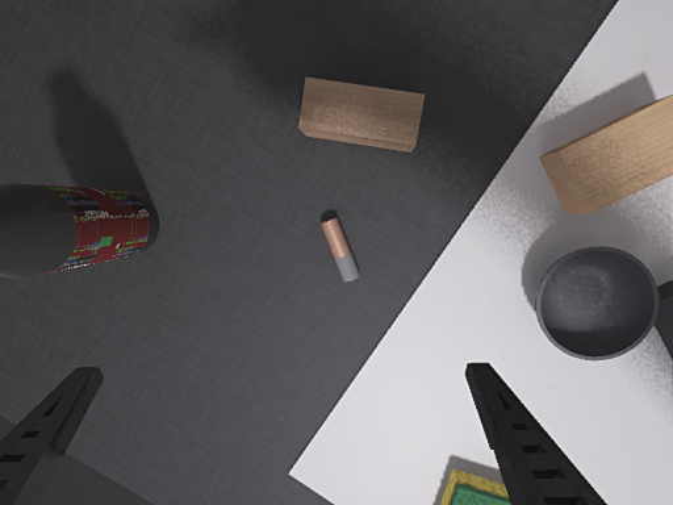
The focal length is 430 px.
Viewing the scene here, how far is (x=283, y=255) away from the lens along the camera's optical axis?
1.152 feet

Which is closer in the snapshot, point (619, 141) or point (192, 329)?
point (619, 141)

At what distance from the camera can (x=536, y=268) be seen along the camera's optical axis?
0.333 m

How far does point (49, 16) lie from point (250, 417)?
0.371 metres

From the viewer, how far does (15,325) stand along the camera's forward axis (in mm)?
379

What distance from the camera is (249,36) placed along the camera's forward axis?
33.4cm

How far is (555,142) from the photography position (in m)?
0.321

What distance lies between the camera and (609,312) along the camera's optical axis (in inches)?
12.84

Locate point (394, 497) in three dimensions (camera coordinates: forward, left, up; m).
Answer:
(0.364, -0.050, -0.209)

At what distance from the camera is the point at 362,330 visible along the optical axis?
0.352 meters

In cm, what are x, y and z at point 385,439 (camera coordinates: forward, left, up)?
(35.9, -4.1, -15.8)

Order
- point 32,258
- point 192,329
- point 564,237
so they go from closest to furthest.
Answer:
point 32,258, point 564,237, point 192,329

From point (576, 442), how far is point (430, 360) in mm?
134

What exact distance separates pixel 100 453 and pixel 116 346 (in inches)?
4.02

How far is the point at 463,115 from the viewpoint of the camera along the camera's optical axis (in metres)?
0.327

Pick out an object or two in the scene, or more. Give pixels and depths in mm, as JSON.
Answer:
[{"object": "block", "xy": [360, 115], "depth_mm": 297}, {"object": "bowl", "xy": [597, 303], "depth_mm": 328}, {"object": "bottle", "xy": [70, 228], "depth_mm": 252}, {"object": "battery", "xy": [341, 249], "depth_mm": 332}]

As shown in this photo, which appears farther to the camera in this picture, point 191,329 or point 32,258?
point 191,329

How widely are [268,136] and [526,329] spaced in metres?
0.257
